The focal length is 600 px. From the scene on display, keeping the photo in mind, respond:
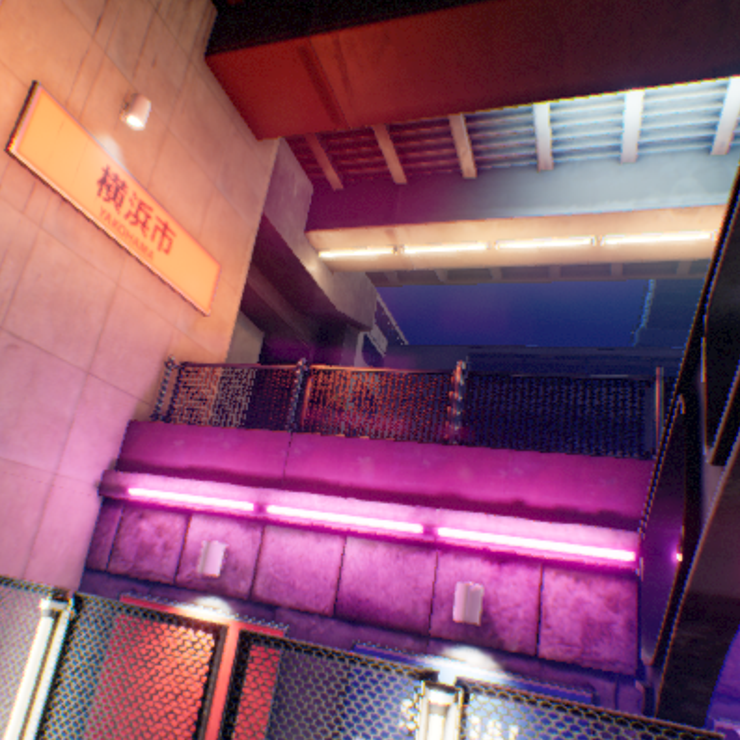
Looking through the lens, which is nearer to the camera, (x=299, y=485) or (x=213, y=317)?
(x=299, y=485)

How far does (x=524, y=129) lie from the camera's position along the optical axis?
13.6m

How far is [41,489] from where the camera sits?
25.9ft

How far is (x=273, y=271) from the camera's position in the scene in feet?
54.2

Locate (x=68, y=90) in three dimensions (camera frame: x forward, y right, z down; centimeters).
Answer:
(825, -419, -385)

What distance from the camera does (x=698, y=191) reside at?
13019 millimetres

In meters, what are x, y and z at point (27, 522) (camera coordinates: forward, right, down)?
(7.69, -4.57, 2.04)

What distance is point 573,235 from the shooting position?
47.4 feet

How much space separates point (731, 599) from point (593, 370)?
2801cm

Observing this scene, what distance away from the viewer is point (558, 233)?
1447cm

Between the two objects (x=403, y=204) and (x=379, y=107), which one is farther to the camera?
(x=403, y=204)

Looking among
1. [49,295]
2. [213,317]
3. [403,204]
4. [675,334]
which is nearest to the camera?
[49,295]

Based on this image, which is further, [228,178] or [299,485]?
[228,178]

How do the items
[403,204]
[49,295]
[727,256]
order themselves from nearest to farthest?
[727,256], [49,295], [403,204]

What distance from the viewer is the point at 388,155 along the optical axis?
14.6m

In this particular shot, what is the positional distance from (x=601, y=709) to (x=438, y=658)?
428 cm

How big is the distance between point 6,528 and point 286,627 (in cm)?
381

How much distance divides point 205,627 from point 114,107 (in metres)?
8.36

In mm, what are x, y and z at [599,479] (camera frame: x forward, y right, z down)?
(6980, 2646, 1288)

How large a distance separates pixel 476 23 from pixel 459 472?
712 centimetres

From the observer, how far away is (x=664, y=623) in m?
3.85

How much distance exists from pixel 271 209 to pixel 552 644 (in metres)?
11.3

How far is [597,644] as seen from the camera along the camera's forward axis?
6298 mm
